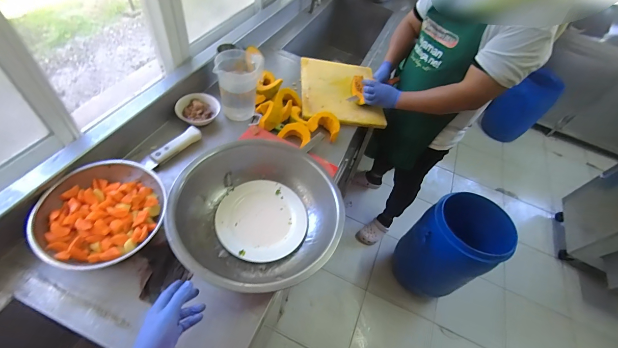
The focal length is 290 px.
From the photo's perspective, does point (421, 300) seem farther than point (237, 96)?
Yes

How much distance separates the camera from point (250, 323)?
0.68 m

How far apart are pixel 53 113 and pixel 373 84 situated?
1.00m

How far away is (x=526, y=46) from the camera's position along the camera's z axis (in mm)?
846

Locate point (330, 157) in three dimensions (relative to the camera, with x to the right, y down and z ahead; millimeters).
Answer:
(77, -60, 1035)

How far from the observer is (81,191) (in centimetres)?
73.2

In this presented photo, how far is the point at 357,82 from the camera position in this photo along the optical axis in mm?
1149

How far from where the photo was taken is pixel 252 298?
70.6cm

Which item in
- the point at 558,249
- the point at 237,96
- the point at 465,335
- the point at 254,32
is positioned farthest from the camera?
the point at 558,249

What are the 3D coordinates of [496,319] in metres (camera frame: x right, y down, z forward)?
(1.047, 0.807, 1.598)

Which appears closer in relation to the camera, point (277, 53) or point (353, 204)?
point (277, 53)

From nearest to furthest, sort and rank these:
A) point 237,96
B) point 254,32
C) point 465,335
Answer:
point 237,96
point 254,32
point 465,335

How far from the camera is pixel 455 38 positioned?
3.281 ft

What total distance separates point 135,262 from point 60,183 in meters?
0.27

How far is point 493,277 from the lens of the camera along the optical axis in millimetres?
1736

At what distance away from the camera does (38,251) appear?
62.3cm

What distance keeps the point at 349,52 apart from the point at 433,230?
4.545 feet

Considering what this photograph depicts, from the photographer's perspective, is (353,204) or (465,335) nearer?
(465,335)

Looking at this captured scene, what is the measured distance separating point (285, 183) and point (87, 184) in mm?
514

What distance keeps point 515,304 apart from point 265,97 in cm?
179.4

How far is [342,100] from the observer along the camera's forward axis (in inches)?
46.75

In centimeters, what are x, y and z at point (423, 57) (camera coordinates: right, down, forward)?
(43.8, -44.5, 109.2)

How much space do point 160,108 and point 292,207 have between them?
21.24 inches
